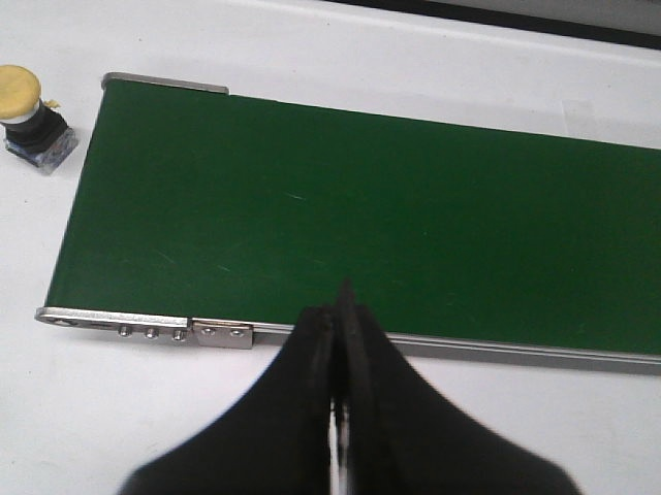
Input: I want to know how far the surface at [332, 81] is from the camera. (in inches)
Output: ~17.2 inches
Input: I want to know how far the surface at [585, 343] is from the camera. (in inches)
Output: ~12.0 inches
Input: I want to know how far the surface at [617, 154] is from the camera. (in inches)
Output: ~14.3 inches
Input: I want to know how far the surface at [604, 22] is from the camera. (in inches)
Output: ~19.2 inches
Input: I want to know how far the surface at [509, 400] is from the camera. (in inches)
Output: ~13.9 inches
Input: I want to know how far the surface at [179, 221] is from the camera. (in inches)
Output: ~11.8 inches
